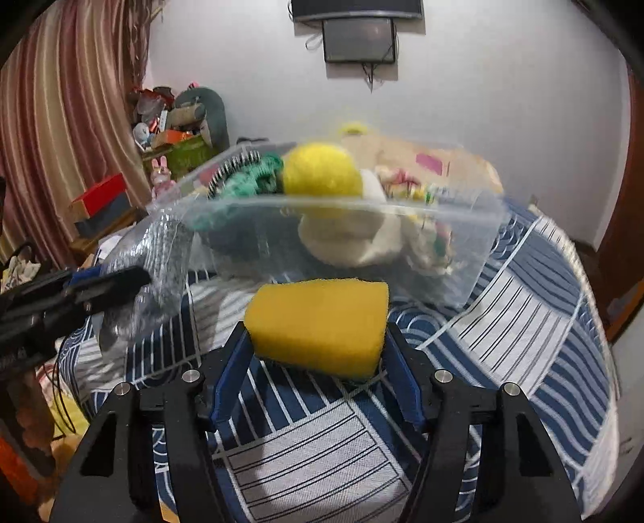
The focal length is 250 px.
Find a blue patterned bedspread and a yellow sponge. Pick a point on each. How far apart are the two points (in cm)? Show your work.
Blue patterned bedspread: pixel (307, 447), depth ≈ 9.8 cm
Yellow sponge: pixel (325, 326), depth ≈ 10.3 cm
Offset across the image ≈ 6.3 cm
Depth offset = 10.3 − 9.8 = 0.5 cm
Distance = √(offset across the image² + depth offset²) = √(6.3² + 0.5²) = 6.3 cm
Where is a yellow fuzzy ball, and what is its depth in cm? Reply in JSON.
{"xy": [316, 169], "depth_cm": 12.2}
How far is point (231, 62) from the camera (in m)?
1.176
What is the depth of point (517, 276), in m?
0.143
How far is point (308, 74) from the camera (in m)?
1.161
